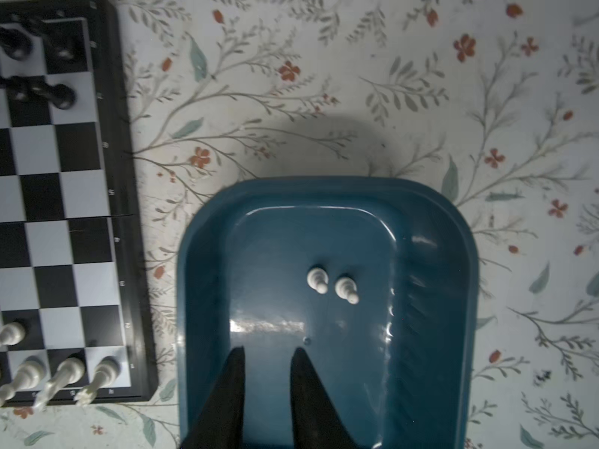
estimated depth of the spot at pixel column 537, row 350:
23.4 cm
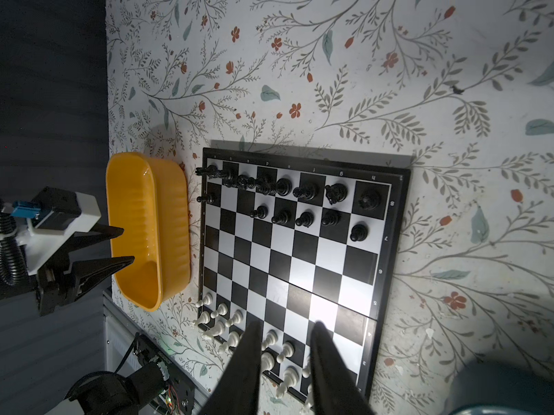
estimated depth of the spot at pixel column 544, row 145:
16.2 cm
